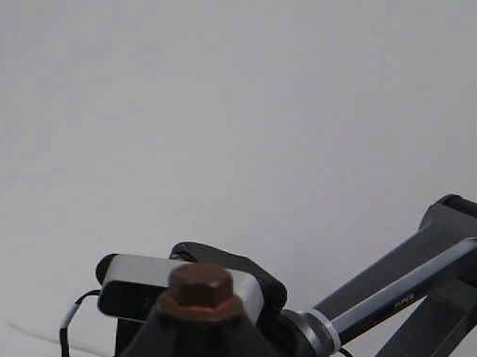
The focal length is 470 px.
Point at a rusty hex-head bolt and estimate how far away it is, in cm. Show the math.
Location: (199, 295)
Endpoints: (165, 292), (232, 292)
Span in pixels = 232 - 165 = 67 px
Physical span ≈ 1.6 cm
Depth = focal length × physical span / span in pixels = 470 × 1.6 / 67 = 11.2 cm
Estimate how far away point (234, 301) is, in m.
0.108
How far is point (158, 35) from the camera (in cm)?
55.1
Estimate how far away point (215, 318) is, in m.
0.100
